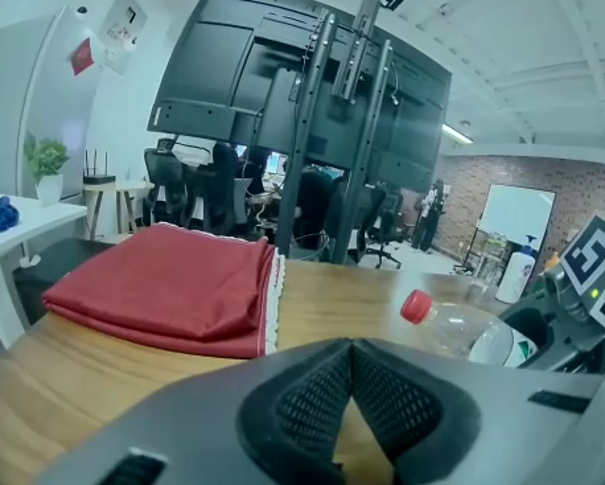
1. For the surface at (444, 91) and the bottle near (464, 327), how much farther from the camera is the first? (Unit: inches) Answer in a sentence.
The surface at (444, 91) is farther by 21.9 inches.
